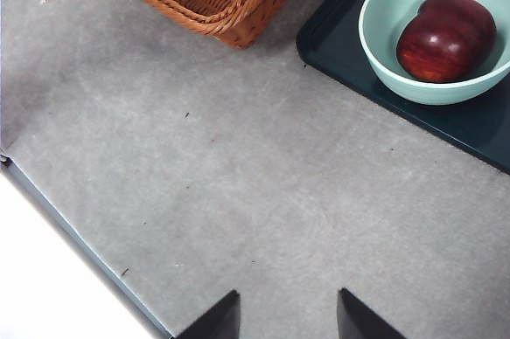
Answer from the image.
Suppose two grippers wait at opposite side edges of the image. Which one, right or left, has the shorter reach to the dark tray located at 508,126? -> right
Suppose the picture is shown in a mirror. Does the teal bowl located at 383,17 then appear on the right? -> no
